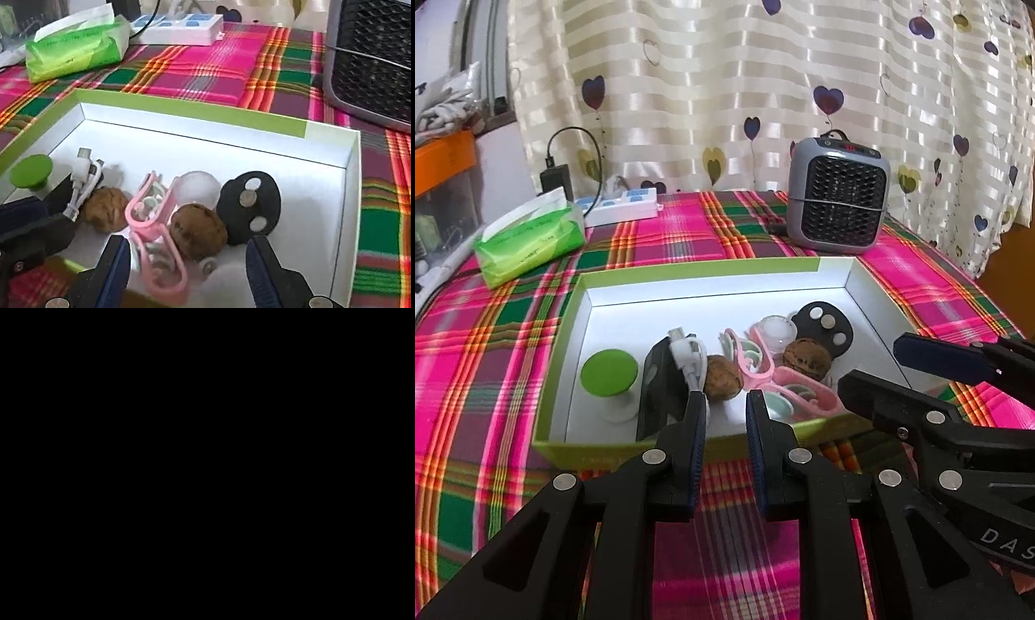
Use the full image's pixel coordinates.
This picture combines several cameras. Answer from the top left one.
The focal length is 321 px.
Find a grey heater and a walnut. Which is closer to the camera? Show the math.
Grey heater: at (390, 69), depth ≈ 21.3 cm
Walnut: at (199, 223), depth ≈ 16.7 cm
Comparison: 16.7 < 21.3
Answer: walnut
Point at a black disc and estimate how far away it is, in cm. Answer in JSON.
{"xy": [250, 202], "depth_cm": 17.4}
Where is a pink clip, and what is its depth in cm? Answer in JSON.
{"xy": [159, 226], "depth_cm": 17.7}
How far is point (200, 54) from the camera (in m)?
0.396
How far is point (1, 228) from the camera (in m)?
0.134
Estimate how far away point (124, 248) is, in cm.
11.1
